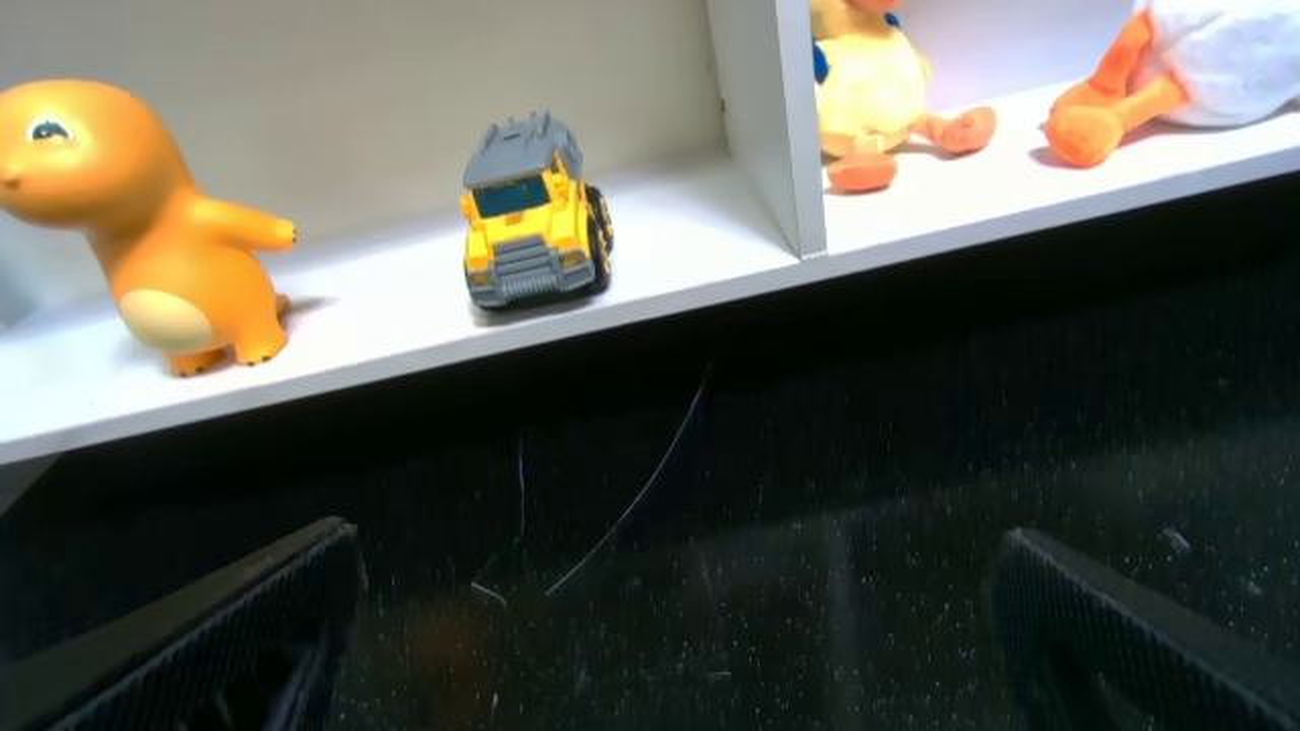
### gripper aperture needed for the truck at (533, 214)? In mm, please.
Probably around 67 mm.

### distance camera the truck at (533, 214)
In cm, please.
It's about 28.9 cm away.

